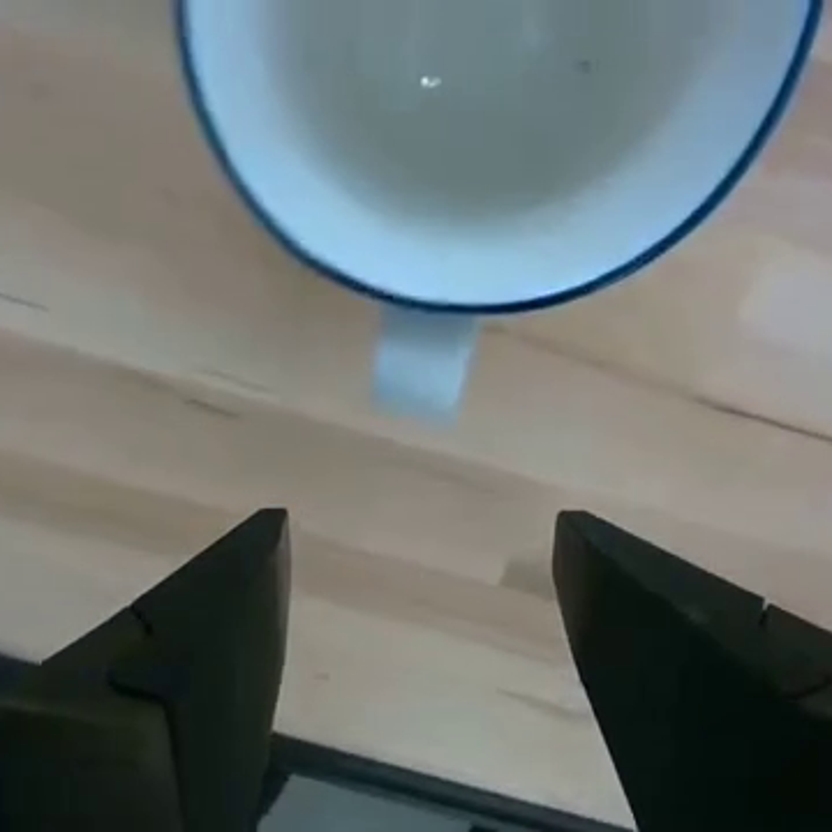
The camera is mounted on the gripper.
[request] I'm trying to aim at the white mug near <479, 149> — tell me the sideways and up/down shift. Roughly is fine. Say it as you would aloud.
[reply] two centimetres to the right, five centimetres up
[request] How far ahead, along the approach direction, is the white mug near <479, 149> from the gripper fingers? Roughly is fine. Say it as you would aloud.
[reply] twelve centimetres
